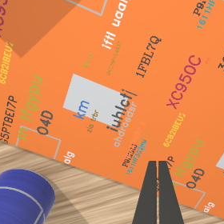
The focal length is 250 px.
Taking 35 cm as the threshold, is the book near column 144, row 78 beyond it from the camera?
no
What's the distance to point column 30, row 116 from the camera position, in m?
Roughly 0.193 m.
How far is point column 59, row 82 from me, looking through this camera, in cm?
17.8 cm from the camera.
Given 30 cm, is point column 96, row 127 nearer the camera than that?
yes
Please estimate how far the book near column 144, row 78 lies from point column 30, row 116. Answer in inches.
About 3.4 in apart.
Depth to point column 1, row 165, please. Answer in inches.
It's about 9.2 in away.
